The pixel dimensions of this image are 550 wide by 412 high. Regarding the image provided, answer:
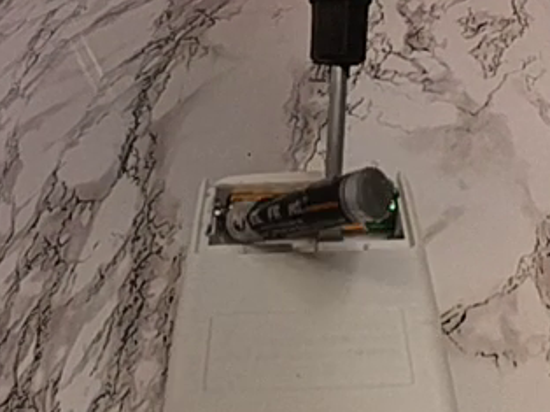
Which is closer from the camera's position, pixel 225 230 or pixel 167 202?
pixel 225 230

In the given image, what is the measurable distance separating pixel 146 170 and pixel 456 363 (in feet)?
0.63

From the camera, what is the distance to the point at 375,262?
0.12 m

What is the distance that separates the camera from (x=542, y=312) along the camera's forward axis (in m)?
0.19

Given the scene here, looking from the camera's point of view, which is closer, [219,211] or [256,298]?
[256,298]

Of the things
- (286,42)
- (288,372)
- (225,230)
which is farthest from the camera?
(286,42)

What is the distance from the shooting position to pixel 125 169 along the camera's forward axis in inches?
12.49

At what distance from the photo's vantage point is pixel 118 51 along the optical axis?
16.71 inches

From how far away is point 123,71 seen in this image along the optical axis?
1.307 feet

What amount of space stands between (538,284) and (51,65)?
397 millimetres

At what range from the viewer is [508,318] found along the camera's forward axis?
0.638 feet

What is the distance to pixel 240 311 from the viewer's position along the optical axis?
115 mm

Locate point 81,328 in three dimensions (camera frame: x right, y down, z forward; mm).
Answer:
(-85, 53, 247)

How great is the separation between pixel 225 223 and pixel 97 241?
16.5cm

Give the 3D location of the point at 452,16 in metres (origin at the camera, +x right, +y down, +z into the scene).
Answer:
(0.107, -0.115, 0.336)

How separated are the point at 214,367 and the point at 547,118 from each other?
0.22 metres

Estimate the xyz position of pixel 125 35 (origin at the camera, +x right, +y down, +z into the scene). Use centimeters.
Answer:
(-11.8, -13.2, 44.1)

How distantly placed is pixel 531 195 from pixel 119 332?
181 mm

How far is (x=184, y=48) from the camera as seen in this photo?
1.299 ft

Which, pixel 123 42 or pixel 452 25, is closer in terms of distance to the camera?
pixel 452 25

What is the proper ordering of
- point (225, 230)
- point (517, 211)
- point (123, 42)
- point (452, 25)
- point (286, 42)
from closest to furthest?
point (225, 230) → point (517, 211) → point (452, 25) → point (286, 42) → point (123, 42)

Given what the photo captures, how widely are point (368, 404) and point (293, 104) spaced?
0.771 feet

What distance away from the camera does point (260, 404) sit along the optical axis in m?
0.10
